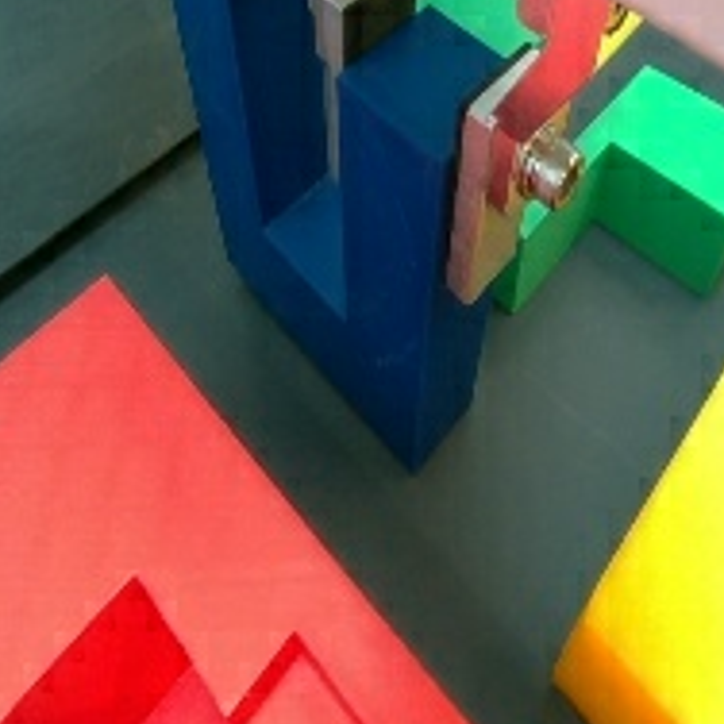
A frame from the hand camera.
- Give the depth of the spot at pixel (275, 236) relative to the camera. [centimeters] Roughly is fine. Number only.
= 21
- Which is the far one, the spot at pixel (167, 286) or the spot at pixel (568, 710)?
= spot at pixel (167, 286)
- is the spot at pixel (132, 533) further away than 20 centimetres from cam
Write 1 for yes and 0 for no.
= 0
